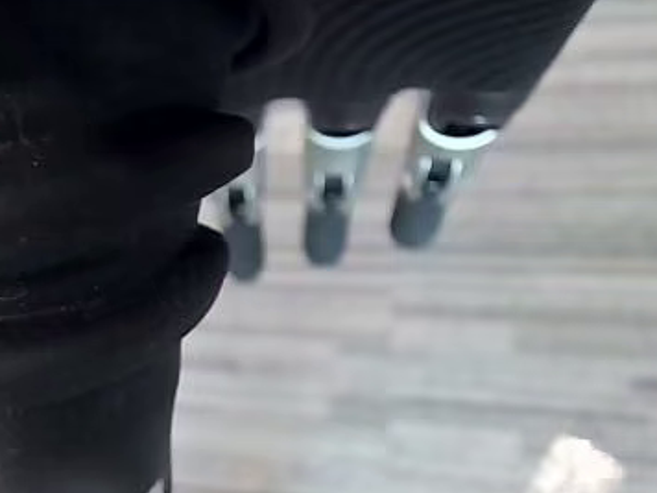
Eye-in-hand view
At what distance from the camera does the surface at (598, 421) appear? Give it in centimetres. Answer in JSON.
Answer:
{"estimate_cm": 57.3}
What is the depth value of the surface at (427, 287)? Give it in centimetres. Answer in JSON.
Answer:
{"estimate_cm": 63.1}
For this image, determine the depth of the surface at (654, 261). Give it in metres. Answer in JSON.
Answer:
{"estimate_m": 0.633}
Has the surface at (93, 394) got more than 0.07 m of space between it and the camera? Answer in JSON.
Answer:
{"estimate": false}
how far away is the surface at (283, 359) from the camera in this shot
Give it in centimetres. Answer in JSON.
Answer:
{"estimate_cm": 60.7}
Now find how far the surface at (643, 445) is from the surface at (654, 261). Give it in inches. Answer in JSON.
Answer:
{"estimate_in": 7.5}
